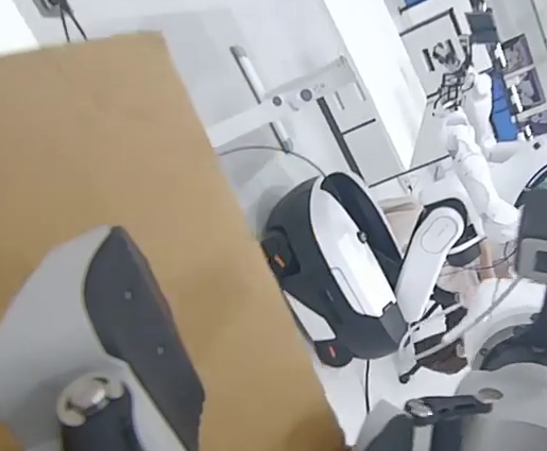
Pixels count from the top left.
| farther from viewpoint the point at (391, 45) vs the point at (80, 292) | The point at (391, 45) |
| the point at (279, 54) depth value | 2.65m |
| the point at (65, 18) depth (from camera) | 1.46m |
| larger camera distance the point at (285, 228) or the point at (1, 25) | The point at (285, 228) |
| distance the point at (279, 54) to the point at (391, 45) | 0.98m |
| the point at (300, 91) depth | 1.38m |
